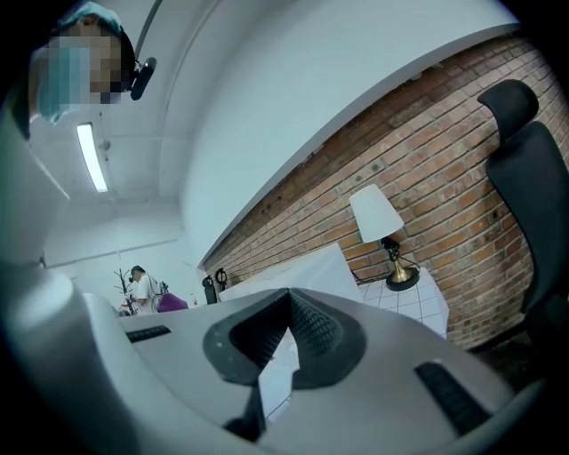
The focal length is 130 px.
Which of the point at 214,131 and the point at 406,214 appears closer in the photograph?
the point at 406,214

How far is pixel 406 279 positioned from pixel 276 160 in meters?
0.75

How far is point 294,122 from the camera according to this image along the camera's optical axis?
0.53 m

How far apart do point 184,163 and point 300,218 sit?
237.6cm

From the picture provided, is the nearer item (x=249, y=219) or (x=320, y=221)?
(x=320, y=221)

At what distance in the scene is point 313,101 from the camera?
0.45 meters

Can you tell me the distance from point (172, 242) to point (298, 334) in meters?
3.11

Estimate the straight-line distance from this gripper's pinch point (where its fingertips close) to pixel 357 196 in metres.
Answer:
0.44

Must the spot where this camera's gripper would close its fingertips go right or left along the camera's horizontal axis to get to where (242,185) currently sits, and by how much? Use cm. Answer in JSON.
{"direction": "left", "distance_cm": 28.2}

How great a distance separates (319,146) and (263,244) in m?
0.78

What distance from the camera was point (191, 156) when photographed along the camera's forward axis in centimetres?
157.5

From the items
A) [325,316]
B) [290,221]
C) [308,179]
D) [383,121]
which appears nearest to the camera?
[325,316]

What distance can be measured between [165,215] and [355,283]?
3.42m

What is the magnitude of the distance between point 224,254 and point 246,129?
55.18 inches

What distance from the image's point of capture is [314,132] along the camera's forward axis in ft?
1.58

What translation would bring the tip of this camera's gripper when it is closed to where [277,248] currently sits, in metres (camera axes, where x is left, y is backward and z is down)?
(0.050, -0.826, 0.112)

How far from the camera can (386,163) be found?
0.45 meters

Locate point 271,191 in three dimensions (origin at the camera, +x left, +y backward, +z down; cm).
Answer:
(9.7, -88.5, -22.6)

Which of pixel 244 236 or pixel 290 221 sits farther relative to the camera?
pixel 244 236

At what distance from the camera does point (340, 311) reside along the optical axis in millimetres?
69

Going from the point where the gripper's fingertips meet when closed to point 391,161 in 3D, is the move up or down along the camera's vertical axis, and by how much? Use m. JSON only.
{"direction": "up", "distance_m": 0.312}

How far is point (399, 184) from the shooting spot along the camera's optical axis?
0.43 meters

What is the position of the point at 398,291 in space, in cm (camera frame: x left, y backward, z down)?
(-39.4, -35.9, 23.2)

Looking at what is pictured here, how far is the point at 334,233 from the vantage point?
648 millimetres

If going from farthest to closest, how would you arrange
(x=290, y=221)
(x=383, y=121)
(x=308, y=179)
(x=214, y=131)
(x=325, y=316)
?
(x=214, y=131) > (x=290, y=221) > (x=308, y=179) > (x=383, y=121) > (x=325, y=316)

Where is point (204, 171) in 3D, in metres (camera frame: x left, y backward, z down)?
(0.866, -1.251, -0.577)

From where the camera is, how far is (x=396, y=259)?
1.303 ft
